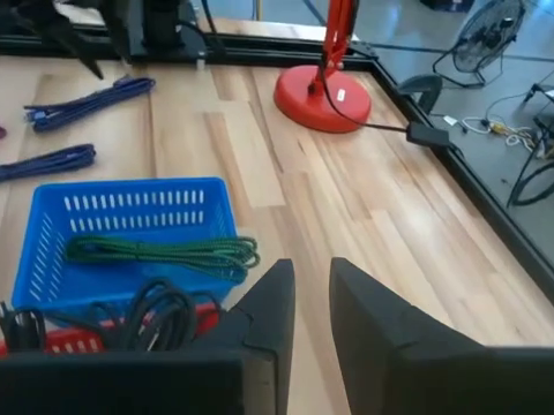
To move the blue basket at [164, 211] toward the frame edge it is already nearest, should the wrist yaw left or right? right
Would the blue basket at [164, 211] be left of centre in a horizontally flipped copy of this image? no
